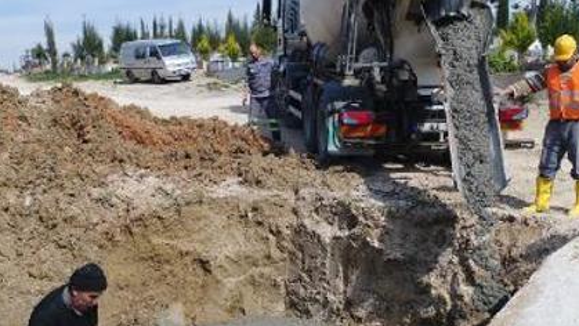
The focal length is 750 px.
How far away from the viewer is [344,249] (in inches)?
284

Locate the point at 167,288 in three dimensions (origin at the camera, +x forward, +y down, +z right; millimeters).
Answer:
(7312, 1223, -1190)

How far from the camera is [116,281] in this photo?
7.16 meters

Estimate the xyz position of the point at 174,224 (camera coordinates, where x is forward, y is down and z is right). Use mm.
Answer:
(7448, 612, -1141)

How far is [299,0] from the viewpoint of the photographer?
11.4 meters

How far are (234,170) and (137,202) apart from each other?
1.27m

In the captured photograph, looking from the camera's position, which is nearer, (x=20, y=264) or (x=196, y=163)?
(x=20, y=264)

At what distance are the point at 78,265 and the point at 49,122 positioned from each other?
2248mm

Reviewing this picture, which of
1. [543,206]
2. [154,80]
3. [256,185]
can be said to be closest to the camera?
[543,206]

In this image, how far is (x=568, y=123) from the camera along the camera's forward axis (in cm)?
656

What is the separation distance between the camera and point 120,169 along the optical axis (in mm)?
7879

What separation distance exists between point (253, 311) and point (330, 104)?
254 cm

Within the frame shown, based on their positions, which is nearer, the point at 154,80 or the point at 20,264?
the point at 20,264

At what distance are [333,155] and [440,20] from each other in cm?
212

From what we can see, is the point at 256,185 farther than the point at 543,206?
Yes

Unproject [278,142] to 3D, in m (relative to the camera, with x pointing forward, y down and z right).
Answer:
(10.35, -0.27, -0.15)

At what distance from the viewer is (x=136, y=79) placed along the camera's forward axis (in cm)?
2681

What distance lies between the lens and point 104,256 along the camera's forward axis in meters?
7.17

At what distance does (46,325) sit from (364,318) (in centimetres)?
353

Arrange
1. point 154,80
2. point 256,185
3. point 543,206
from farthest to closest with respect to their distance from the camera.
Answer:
point 154,80
point 256,185
point 543,206

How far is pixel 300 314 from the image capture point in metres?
7.47

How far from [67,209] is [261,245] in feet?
6.36

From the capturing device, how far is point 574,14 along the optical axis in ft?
69.2
